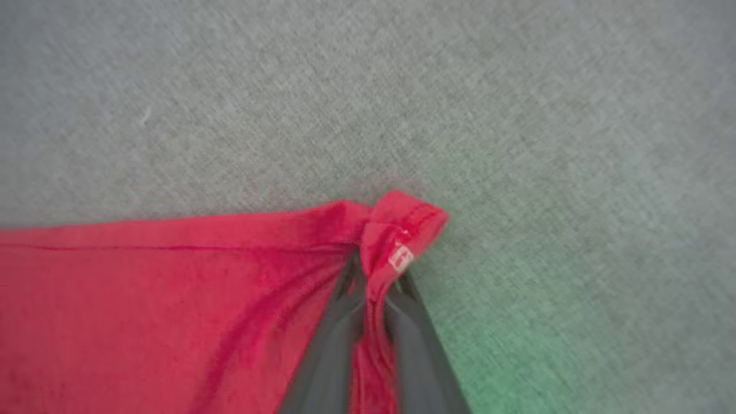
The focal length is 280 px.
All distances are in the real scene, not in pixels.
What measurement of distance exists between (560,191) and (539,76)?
0.138 ft

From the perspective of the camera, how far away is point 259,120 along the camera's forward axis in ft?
0.351

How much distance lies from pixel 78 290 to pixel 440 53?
161mm

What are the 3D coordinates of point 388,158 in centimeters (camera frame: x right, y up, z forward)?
(0.8, 1.8, 10.5)

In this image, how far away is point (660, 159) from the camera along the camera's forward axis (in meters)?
0.099

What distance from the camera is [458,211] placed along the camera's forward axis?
0.341 feet

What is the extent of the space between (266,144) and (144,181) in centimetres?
5.0

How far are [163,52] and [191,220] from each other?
6.6 centimetres

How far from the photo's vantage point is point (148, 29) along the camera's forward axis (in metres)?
0.107

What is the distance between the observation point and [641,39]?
100 millimetres

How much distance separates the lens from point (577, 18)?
4.00 inches

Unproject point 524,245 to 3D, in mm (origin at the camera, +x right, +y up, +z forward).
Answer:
(57, -14, 103)

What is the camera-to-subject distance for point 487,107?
4.06 inches

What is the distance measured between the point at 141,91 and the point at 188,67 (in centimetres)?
2.1

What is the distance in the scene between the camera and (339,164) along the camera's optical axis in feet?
0.348

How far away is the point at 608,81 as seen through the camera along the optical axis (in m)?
0.100

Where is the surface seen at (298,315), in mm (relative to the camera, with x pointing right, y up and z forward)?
(-24, -39, 102)

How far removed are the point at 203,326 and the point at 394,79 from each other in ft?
0.370
